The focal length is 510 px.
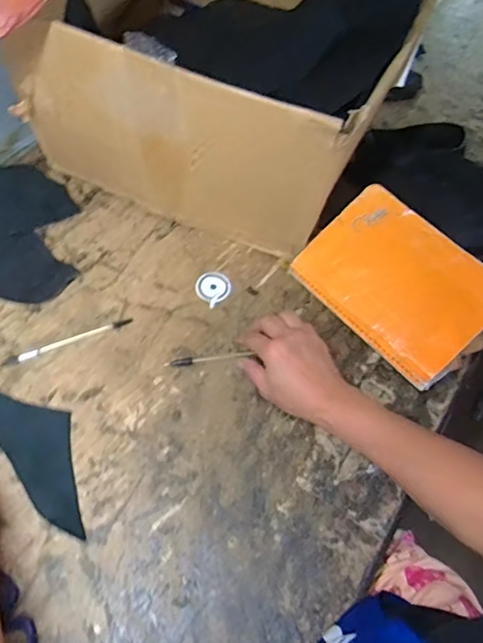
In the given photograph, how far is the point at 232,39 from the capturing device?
0.696m

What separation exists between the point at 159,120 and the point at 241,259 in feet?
0.651

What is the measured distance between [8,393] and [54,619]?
210 millimetres

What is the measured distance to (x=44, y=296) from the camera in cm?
57.3

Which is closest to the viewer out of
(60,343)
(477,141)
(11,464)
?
(11,464)

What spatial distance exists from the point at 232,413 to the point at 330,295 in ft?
0.564

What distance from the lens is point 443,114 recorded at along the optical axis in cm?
76.2

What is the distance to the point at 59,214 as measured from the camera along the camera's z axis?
0.630 metres

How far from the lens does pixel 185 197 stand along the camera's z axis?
583mm

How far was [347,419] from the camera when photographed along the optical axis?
1.539ft

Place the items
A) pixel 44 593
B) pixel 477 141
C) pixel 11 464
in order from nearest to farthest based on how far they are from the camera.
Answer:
1. pixel 44 593
2. pixel 11 464
3. pixel 477 141

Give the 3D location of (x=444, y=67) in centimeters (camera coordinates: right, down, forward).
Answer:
(33.2, -41.6, 81.9)

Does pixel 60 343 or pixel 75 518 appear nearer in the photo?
pixel 75 518

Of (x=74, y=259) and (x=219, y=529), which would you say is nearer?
(x=219, y=529)

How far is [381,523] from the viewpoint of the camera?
0.483 meters

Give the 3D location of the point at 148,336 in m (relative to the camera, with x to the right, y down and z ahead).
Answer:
(-0.102, 0.016, 0.557)

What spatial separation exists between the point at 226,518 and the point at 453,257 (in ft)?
1.162

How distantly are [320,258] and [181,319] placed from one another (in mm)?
174

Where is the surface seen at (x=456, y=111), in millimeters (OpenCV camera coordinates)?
(330, -324, 773)

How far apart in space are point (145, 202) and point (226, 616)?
0.450 metres

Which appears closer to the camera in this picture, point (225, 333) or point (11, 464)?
point (11, 464)

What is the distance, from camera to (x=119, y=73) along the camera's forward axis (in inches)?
17.39

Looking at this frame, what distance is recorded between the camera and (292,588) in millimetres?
451
